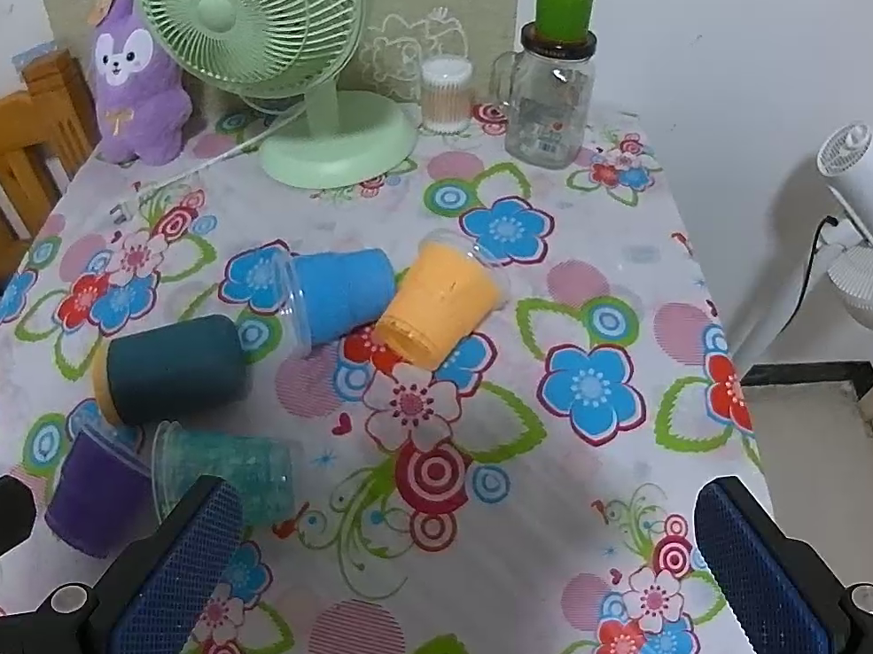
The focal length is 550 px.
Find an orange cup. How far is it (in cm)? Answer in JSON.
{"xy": [441, 301], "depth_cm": 36.6}
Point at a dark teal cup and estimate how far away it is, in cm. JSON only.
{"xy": [175, 368], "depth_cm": 33.8}
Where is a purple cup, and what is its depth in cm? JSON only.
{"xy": [100, 496], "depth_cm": 27.1}
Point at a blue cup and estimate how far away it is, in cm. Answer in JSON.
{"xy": [335, 288], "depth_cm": 37.1}
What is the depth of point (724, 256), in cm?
86.2
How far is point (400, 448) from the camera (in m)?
0.361
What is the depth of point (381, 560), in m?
0.313
